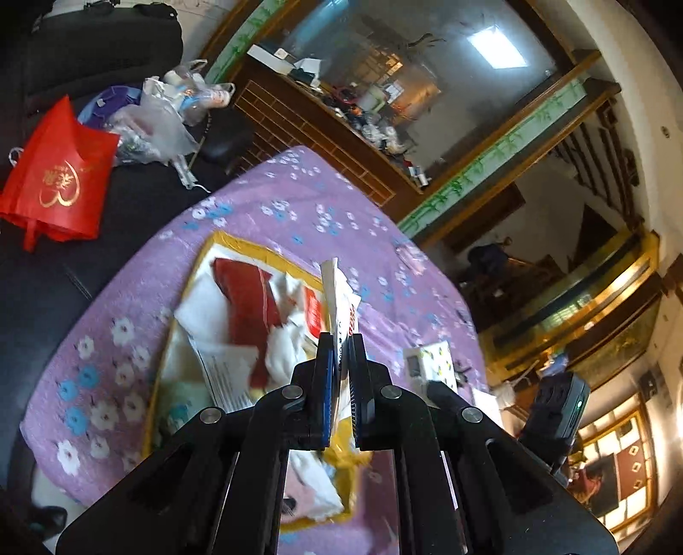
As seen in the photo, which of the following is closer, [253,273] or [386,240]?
[253,273]

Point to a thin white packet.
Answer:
(340, 299)

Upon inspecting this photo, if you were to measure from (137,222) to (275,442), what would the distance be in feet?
2.484

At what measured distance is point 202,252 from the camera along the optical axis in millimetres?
250

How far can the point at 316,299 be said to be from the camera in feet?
1.117

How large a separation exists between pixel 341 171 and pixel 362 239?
75.0 cm

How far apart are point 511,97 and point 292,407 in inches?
67.38

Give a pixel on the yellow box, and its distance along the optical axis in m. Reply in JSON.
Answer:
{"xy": [204, 259], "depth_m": 0.260}

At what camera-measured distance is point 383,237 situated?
729 millimetres

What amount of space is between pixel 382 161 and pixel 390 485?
1.278 metres

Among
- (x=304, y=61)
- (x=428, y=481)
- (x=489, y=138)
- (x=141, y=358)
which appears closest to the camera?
(x=428, y=481)

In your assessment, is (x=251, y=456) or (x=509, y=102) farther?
(x=509, y=102)

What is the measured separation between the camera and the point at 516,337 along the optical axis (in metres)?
2.007

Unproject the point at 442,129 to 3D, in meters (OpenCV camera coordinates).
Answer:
(0.582, -0.840, 1.219)

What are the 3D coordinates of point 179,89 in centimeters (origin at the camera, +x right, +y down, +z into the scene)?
(-60.4, -72.4, 66.6)

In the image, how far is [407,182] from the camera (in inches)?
50.13

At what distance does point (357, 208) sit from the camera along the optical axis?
0.713m

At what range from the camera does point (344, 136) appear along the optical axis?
1.123 metres

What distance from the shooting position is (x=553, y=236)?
3558 mm
